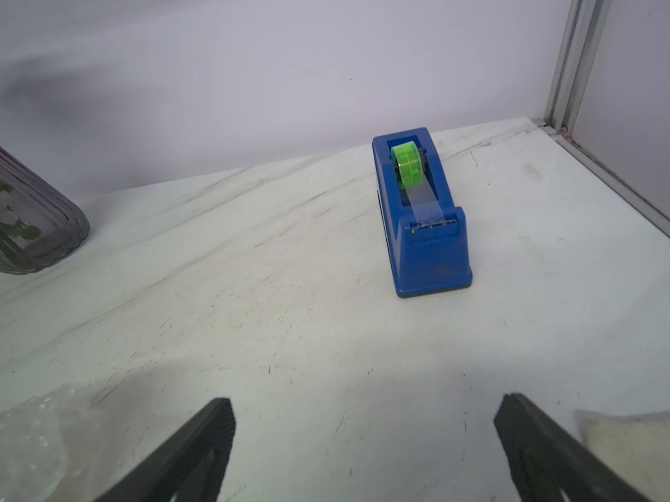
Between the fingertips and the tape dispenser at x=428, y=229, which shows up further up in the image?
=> the tape dispenser at x=428, y=229
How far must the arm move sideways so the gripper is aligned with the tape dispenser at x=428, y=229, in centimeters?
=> right by 4.3
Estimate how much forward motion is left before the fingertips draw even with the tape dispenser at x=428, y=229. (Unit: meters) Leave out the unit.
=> 0.118
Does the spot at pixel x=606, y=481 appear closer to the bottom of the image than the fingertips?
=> yes
